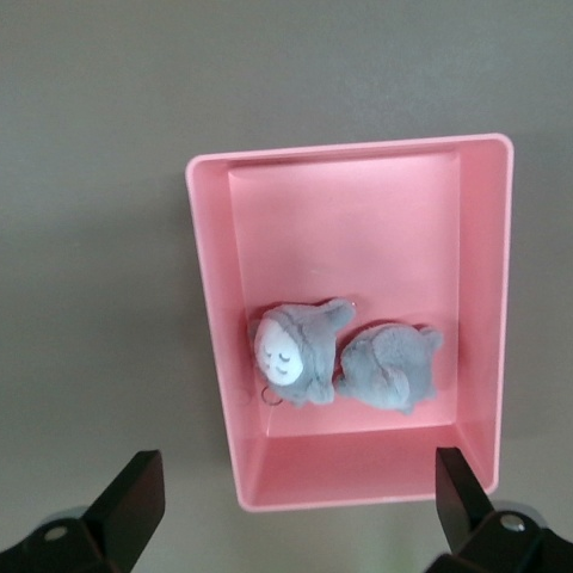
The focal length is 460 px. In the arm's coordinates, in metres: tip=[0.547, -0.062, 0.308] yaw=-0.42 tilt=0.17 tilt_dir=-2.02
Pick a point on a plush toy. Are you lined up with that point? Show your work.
Plush toy: at (387, 363)
Where the gripper would land: (317, 260)
Gap right in the picture ≈ 0.063 m
Gap up in the picture ≈ -0.078 m
Picture right, in the arm's axes = (cos(yaw), sin(yaw)) = (cos(-0.42), sin(-0.42)) = (0.913, -0.408)
Picture up, in the arm's axes = (-sin(yaw), cos(yaw)) = (0.408, 0.913)
Move = gap right · picture right + gap up · picture up = 0.063 · (0.913, -0.408) + (-0.078) · (0.408, 0.913) = (0.026, -0.097) m
Goal = tip + move = (0.547, -0.062) + (0.026, -0.097) = (0.573, -0.159) m
Distance to move = √(0.026² + (-0.097)²) = 0.100 m
Lined up (within 0.02 m)? 0.100 ≥ 0.02, so no
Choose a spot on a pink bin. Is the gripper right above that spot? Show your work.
Pink bin: at (394, 227)
Where the gripper would land: (317, 260)
Gap right in the picture ≈ 0.075 m
Gap up in the picture ≈ 0.033 m
Picture right, in the arm's axes = (cos(yaw), sin(yaw)) = (cos(-0.42), sin(-0.42)) = (0.913, -0.408)
Picture up, in the arm's axes = (-sin(yaw), cos(yaw)) = (0.408, 0.913)
Move = gap right · picture right + gap up · picture up = 0.075 · (0.913, -0.408) + 0.033 · (0.408, 0.913) = (0.082, 0.000) m
Goal = tip + move = (0.547, -0.062) + (0.082, 0.000) = (0.629, -0.062) m
Distance to move = √(0.082² + 0.000²) = 0.082 m
Lined up (within 0.02 m)? 0.082 ≥ 0.02, so no
